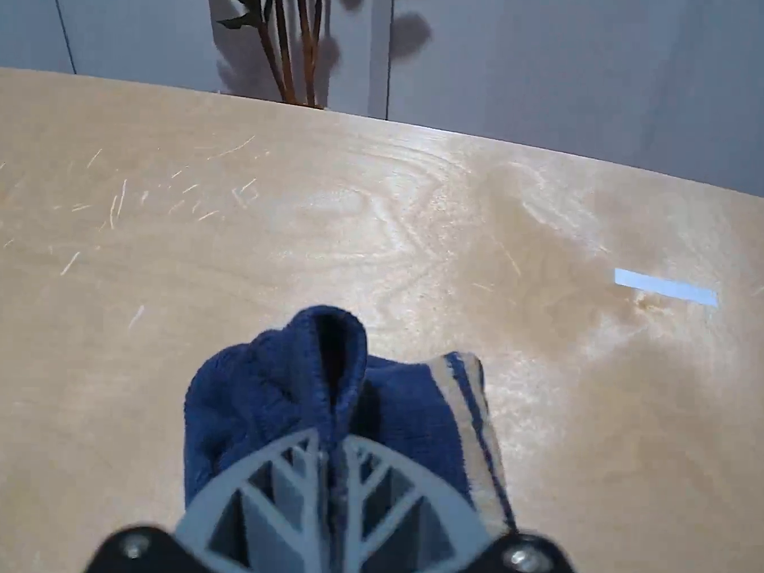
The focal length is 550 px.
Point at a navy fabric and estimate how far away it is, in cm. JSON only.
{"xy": [307, 375], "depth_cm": 12.6}
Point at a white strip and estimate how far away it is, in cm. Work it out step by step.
Pixel: (671, 289)
Edges: (615, 275), (716, 299)
Apparent size = sqrt((716 - 615)**2 + (299 - 275)**2) = 104 px
Physical size ~ 4.4 cm
Depth = focal length * physical size / apparent size = 550 * 4.4 / 104 = 23.3 cm
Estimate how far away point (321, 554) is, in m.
0.076
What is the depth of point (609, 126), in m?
1.557
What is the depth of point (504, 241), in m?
0.251
